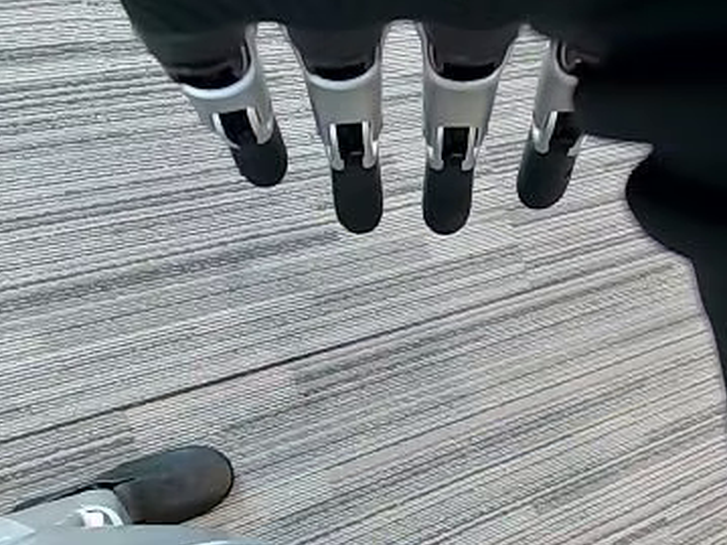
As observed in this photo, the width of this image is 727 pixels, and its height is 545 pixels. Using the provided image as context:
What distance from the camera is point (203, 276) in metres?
0.576

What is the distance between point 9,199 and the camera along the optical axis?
0.553m

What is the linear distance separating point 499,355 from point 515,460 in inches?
4.29

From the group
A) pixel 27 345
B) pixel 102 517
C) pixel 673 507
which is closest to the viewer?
pixel 102 517

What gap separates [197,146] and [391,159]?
18.3cm

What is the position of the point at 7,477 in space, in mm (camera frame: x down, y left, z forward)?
(159, 274, 495)

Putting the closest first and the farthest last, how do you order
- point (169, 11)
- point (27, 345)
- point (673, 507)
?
1. point (169, 11)
2. point (27, 345)
3. point (673, 507)

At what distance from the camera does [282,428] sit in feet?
1.813

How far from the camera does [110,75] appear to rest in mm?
601

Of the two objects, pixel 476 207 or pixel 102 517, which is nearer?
pixel 102 517

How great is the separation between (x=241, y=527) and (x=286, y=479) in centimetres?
5.4

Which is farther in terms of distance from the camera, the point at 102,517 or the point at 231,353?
the point at 231,353

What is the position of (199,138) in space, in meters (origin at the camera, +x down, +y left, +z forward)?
(-0.113, 0.143, 0.607)

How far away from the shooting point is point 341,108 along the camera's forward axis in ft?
0.499

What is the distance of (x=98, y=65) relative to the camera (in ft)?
1.969

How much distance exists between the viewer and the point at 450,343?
2.041 feet

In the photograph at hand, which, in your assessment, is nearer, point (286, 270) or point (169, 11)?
point (169, 11)

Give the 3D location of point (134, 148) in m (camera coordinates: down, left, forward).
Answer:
(-0.100, 0.193, 0.589)

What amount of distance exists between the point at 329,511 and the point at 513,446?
7.85 inches

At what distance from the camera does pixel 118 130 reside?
0.590 m

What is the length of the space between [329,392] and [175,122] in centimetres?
27.0

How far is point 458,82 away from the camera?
5.44 inches

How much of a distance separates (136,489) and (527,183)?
41.6 cm
